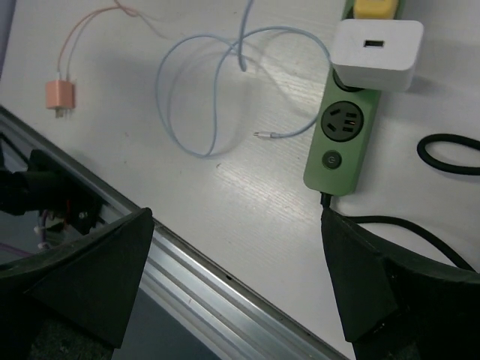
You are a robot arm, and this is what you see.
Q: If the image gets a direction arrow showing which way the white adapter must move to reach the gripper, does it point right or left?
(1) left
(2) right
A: 1
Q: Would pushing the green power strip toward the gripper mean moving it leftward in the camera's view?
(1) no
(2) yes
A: 2
